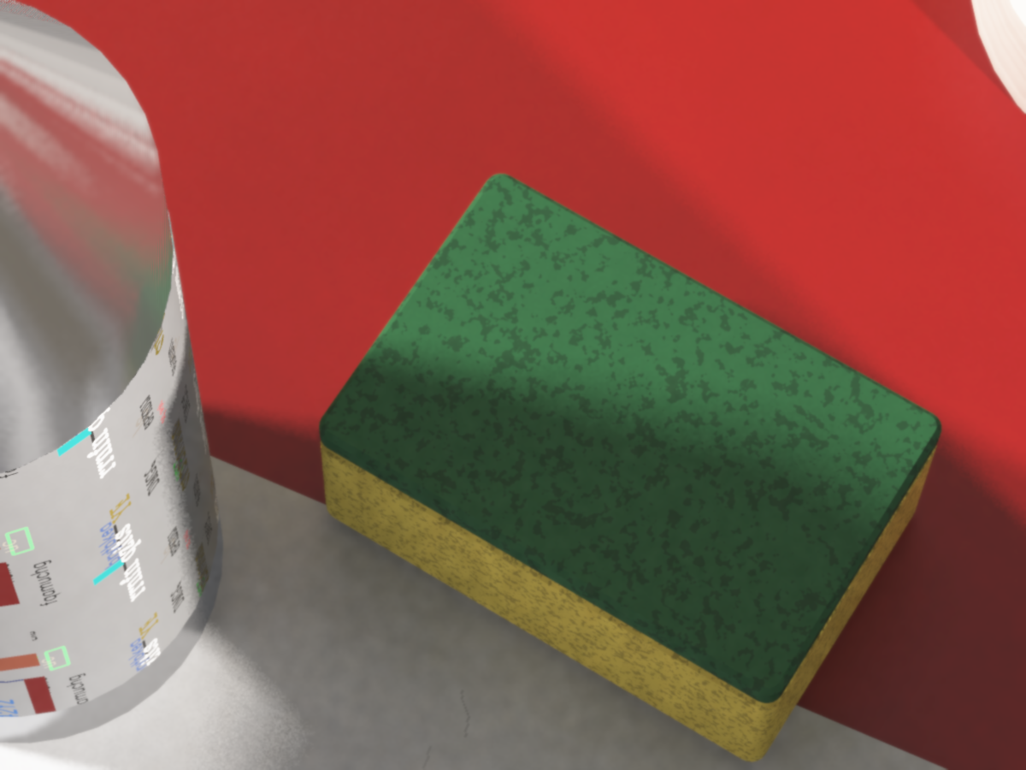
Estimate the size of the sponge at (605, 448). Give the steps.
Actual size: about 9.4 cm
Opposite edges: (389, 321), (860, 599)
Size in the image = sqrt((860 - 389)^2 + (599 - 321)^2) = 547 px
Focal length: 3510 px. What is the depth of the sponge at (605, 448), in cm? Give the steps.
Distance = focal length * actual size / size in the image = 3510 * 9.4 / 547 = 60.3 cm
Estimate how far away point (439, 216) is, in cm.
65.1
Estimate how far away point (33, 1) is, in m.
0.67
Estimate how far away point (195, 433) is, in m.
0.56
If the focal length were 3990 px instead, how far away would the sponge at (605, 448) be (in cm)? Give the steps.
Distance = focal length * actual size / size in the image = 3990 * 9.4 / 547 = 68.6 cm
